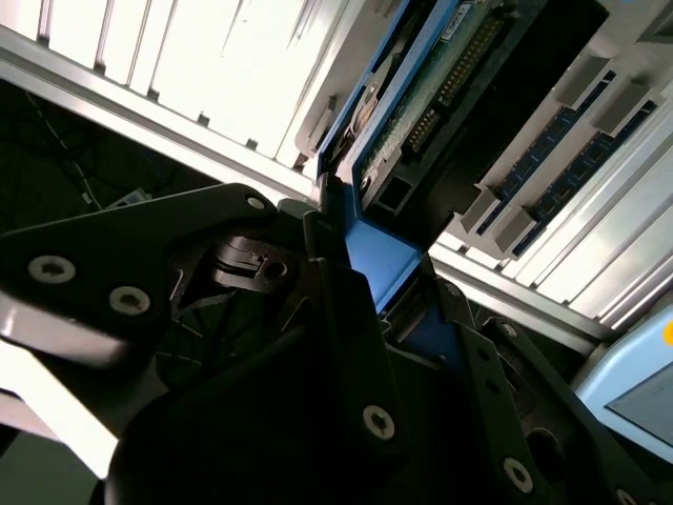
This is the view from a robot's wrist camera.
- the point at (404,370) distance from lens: 9 cm
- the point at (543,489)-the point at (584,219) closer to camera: The point at (543,489)
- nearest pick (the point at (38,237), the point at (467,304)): The point at (38,237)
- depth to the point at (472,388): 8 cm
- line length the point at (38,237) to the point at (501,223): 33 cm
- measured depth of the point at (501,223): 34 cm
